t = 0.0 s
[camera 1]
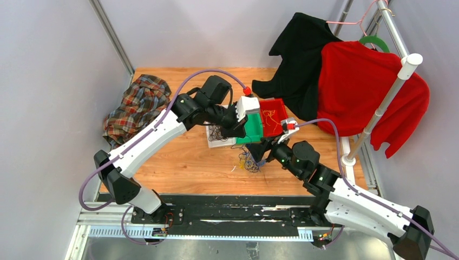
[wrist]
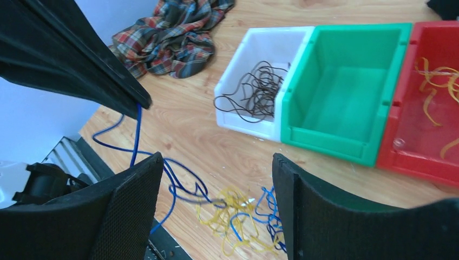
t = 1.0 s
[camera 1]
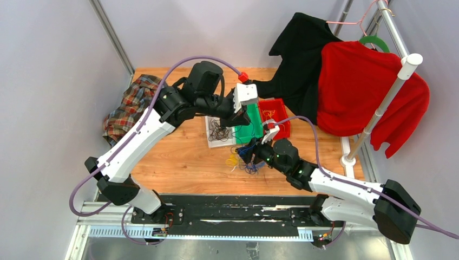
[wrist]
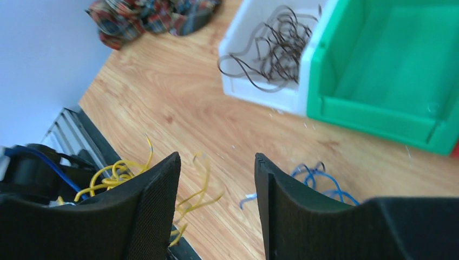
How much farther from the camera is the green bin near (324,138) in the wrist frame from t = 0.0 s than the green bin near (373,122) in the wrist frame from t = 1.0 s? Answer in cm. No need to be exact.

9

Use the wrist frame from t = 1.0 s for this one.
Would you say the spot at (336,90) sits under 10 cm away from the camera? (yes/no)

No.

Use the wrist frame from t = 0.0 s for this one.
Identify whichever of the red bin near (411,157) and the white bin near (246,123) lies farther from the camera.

white bin

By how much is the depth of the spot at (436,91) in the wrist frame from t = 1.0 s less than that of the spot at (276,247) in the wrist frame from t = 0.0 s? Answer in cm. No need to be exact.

8

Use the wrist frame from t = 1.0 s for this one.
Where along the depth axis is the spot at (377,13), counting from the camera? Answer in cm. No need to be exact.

28

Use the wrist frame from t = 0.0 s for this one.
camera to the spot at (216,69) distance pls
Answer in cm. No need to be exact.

53

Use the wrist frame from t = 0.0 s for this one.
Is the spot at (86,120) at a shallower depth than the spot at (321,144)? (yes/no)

No.

